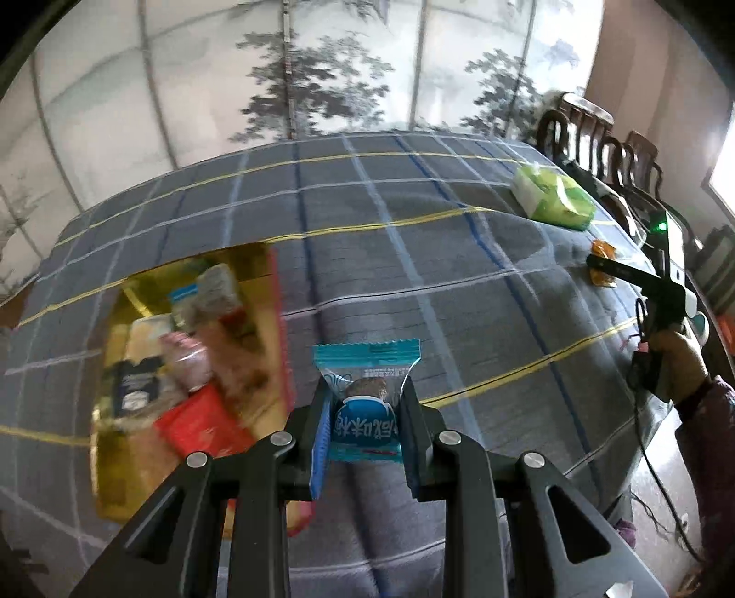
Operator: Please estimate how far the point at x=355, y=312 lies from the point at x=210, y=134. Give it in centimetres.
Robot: ~99.6 centimetres.
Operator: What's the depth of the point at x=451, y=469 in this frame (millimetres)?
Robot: ~65 millimetres.
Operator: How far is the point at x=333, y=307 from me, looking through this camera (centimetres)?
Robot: ~26.4 centimetres.
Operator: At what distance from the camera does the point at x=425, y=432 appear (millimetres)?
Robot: ~78 millimetres.
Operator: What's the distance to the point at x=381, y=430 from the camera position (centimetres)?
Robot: ~9.6 centimetres.
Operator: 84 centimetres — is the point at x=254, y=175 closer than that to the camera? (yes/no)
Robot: Yes.
